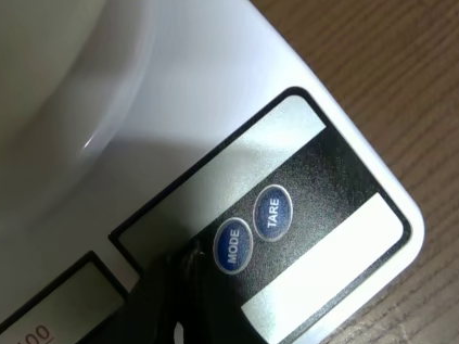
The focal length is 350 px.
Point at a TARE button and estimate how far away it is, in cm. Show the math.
Location: (272, 212)
Endpoints: (272, 185), (272, 241)
Span in the image = 241 - 185 = 56 px
True span ≈ 1.5 cm
Distance from the camera = focal length * true span / span in the image = 350 * 1.5 / 56 = 9.4 cm
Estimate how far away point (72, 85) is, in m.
0.095
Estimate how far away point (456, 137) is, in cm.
11.6
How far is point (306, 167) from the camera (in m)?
0.097
